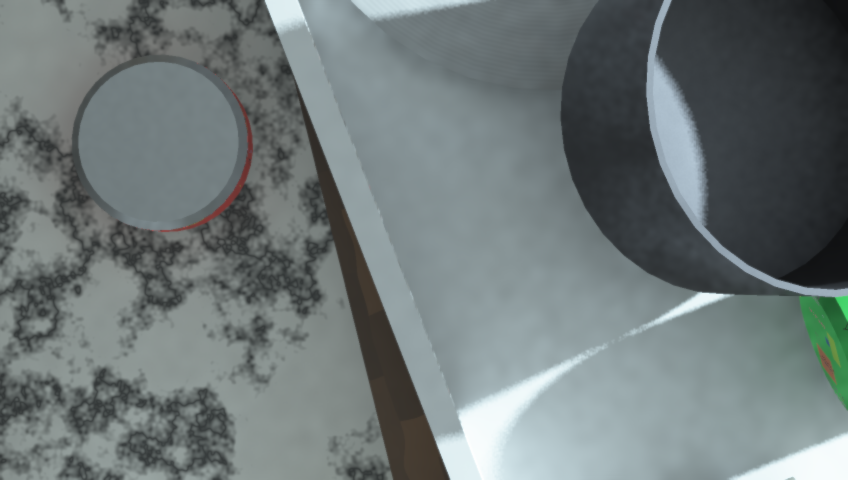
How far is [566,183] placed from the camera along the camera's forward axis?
2.945 feet

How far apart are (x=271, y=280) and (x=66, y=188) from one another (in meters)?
0.11

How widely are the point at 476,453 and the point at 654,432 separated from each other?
0.09m

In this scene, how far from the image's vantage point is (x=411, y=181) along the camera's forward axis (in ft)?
2.94

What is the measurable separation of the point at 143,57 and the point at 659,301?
0.28 meters

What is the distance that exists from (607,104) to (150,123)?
0.755 feet

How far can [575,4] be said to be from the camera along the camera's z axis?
892 mm

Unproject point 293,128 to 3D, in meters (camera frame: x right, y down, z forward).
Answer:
(-0.065, -0.056, 0.902)

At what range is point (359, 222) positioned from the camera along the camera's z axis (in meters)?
0.82

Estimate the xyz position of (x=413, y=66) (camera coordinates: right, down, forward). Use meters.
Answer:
(-0.005, -0.086, 0.899)

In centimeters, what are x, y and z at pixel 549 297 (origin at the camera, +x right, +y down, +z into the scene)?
(6.2, 2.9, 89.7)

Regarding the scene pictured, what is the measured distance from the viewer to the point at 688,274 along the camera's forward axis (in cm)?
80.0

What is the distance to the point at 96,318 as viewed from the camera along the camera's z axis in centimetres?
90.0

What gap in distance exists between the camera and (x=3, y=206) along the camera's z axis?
2.957 feet

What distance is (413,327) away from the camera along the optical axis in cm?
82.4

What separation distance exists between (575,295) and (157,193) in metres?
0.21

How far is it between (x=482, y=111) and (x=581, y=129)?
0.345 ft

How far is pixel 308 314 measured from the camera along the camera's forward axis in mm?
900
